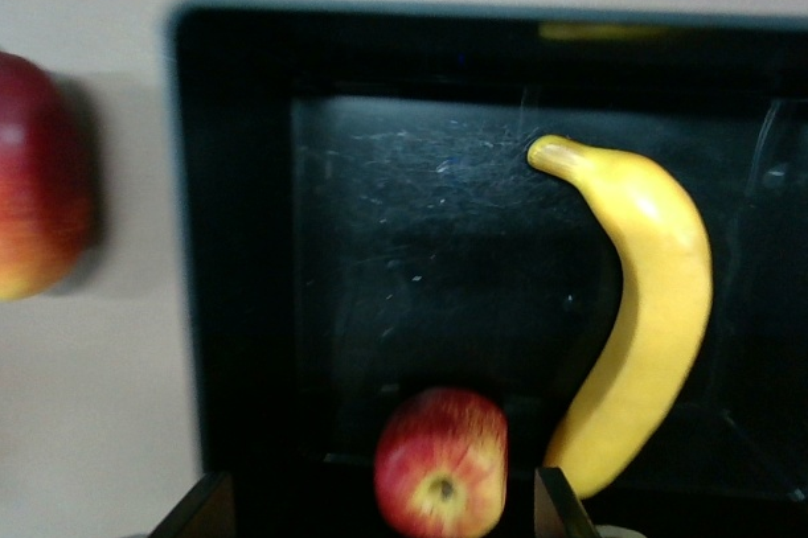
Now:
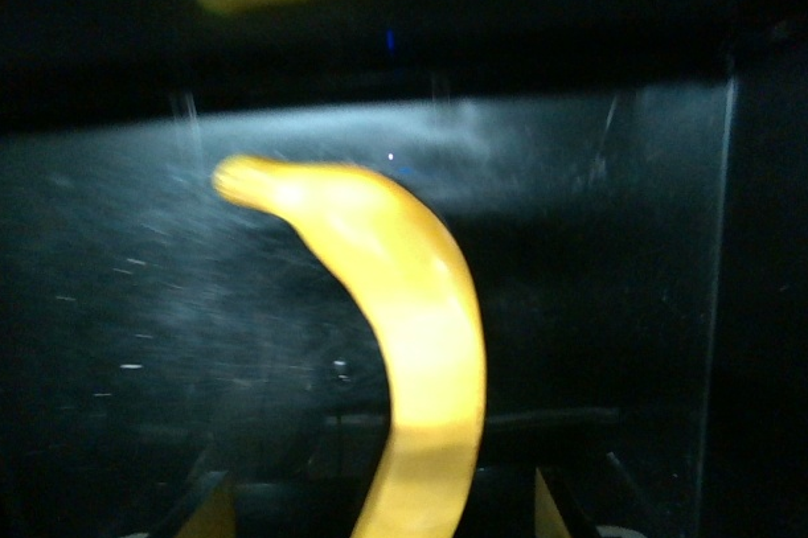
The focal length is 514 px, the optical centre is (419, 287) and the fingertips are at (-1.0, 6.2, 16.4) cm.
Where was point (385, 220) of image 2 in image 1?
[661, 195]
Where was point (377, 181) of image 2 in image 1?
[654, 166]
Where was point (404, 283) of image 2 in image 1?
[667, 240]
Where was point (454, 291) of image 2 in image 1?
[700, 251]
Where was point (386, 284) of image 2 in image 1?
[653, 239]
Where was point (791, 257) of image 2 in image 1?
out of view
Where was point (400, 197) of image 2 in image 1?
[669, 179]
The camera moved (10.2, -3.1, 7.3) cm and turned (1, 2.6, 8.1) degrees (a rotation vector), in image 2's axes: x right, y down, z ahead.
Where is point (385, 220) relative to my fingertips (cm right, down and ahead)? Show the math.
Match in image 1: (661, 195)
Lens distortion: small
Without the rotation = (661, 195) rotated by (-1, -2.6, -8.1) degrees = (618, 175)
Parallax in x = 618 - 385 = 233 px
Pixels from centre = 618 - 419 = 199 px
Depth = (focal length · move right - pixels from centre · move ahead) / parallax = (514 · 10.2 - 199 · 7.3) / 233 = (5242.8 - 1452.7) / 233 = 3790.1 / 233 = 16.3 cm
Right of the camera = (x - centre x) · depth / focal length = (385 - 419) · 16.3 / 514 = -1.1 cm
Down from the camera = (y - centre y) · depth / focal length = (220 - 287) · 16.3 / 514 = -2.1 cm
From the fingertips = (right, down, depth) - fingertips = (-1.1, -2.1, 16.3) - (-1.0, 6.2, 16.4) = (-0.1, -8.3, -0.1) cm
If I closed now, would that point be between the fingertips? no
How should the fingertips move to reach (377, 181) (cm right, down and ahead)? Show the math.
Match in image 1: (654, 166)
Lens distortion: small
Without the rotation = (654, 166) rotated by (-1, -2.6, -8.1) degrees = (607, 148)
Parallax in x = 607 - 377 = 230 px
Pixels from centre = 607 - 419 = 188 px
Depth = (focal length · move right - pixels from centre · move ahead) / parallax = (514 · 10.2 - 188 · 7.3) / 230 = (5242.8 - 1372.4) / 230 = 3870.4 / 230 = 16.8 cm
Right of the camera = (x - centre x) · depth / focal length = (377 - 419) · 16.8 / 514 = -1.4 cm
Down from the camera = (y - centre y) · depth / focal length = (181 - 287) · 16.8 / 514 = -3.5 cm
From the fingertips = (right, down, depth) - fingertips = (-1.4, -3.5, 16.8) - (-1.0, 6.2, 16.4) = (-0.4, -9.7, 0.4) cm
If I closed now, would that point be between the fingertips? no
